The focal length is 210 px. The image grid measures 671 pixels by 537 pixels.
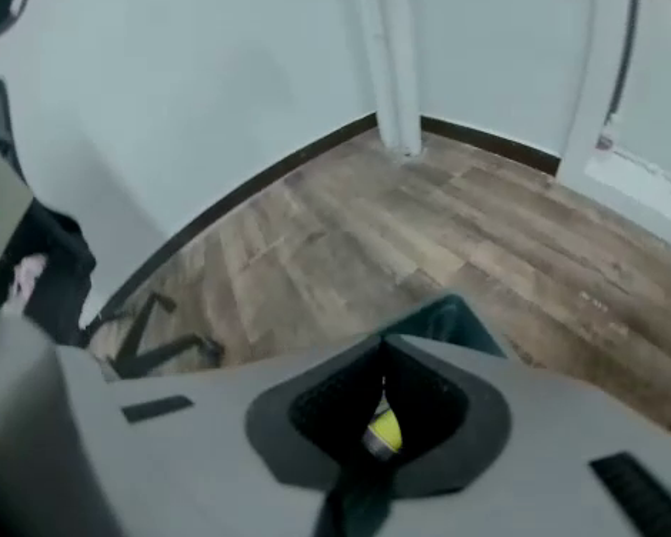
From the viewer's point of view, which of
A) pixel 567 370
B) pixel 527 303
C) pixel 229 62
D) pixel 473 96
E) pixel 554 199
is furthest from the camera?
pixel 229 62

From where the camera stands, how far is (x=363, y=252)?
2.073 ft

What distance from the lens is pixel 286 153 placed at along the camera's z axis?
1.009m

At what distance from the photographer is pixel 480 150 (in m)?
0.709

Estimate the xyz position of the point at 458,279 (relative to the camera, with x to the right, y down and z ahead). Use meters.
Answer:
(0.299, 0.035, 0.479)

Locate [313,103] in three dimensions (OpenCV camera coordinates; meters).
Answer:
(-0.146, -0.796, 0.895)

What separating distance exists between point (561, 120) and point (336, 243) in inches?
33.87

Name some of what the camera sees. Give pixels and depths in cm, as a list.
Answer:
- bin [450, 320]: 21.5 cm

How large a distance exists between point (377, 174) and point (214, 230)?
2.620 ft

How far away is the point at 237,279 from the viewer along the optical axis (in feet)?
2.490

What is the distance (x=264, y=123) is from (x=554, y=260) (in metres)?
1.220

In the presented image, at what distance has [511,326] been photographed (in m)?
0.373

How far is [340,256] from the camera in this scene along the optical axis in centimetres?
65.3

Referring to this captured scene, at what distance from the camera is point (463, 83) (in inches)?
21.94

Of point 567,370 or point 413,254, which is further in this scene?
point 413,254

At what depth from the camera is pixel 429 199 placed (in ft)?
2.154

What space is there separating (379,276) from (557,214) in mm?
598

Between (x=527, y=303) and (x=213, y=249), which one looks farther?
(x=213, y=249)
